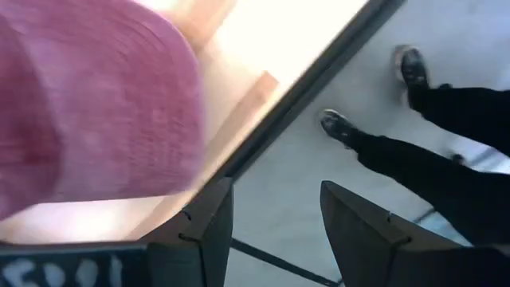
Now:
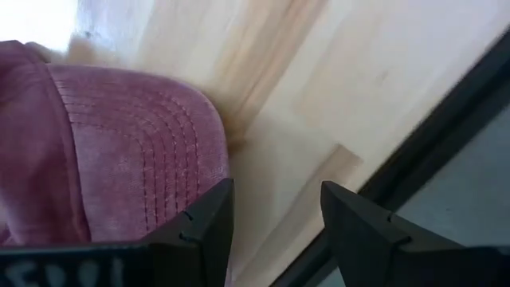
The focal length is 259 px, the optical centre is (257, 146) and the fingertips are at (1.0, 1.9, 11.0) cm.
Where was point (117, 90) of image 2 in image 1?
[77, 5]
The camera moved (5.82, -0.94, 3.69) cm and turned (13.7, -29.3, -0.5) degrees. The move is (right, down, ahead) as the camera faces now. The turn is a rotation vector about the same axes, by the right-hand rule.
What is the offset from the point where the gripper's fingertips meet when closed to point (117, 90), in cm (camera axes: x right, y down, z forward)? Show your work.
In image 1: (77, 5)
Lens distortion: small
Corrected for the turn = (77, 5) rotated by (-13.7, 29.3, 0.5) degrees = (240, 93)
Disparity in x = 240 - 117 = 123 px
Pixels from centre = 240 - 257 = -17 px
Depth = (focal length * move right - pixels from centre * move ahead) / disparity = (259 * 5.82 - (-17) * 3.69) / 123 = (1507.38 - (-62.73)) / 123 = 1570.11 / 123 = 12.8 cm
Right of the camera = (x - centre x) * depth / focal length = (117 - 257) * 12.8 / 259 = -6.9 cm
Down from the camera = (y - centre y) * depth / focal length = (90 - 146) * 12.8 / 259 = -2.8 cm
From the fingertips = (right, down, depth) - fingertips = (-6.9, -2.8, 12.8) - (1.0, 1.9, 11.0) = (-7.9, -4.7, 1.8) cm
Is that point where the fingertips would close? no
